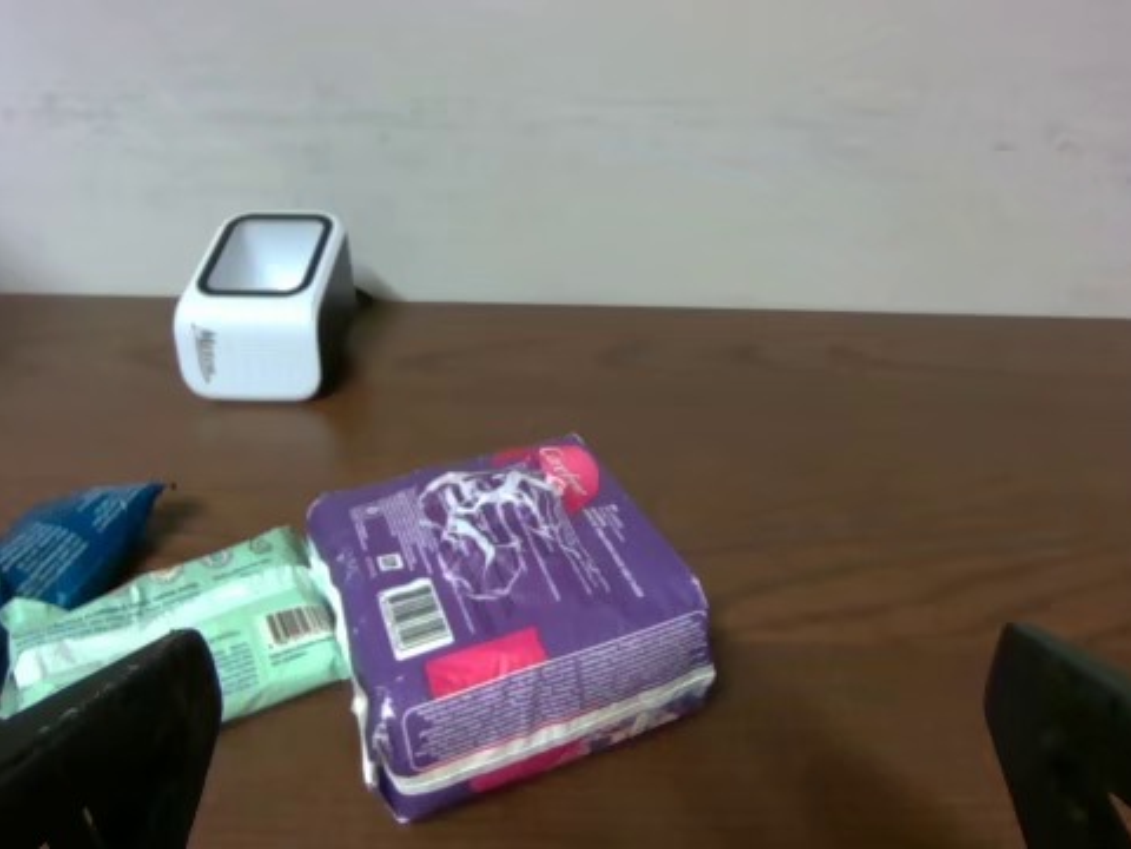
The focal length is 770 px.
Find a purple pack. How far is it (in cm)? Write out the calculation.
Location: (521, 614)
Endpoints: (352, 661), (693, 578)
Span in pixels = sqrt((693 - 352)**2 + (661 - 578)**2) = 351 px
Real span ~ 11.7 cm
Depth = focal length * real span / span in pixels = 770 * 11.7 / 351 = 25.7 cm
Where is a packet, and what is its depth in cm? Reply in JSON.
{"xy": [239, 593], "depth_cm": 29.0}
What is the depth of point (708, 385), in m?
0.50
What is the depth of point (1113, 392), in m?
0.51
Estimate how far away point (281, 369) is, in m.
0.47
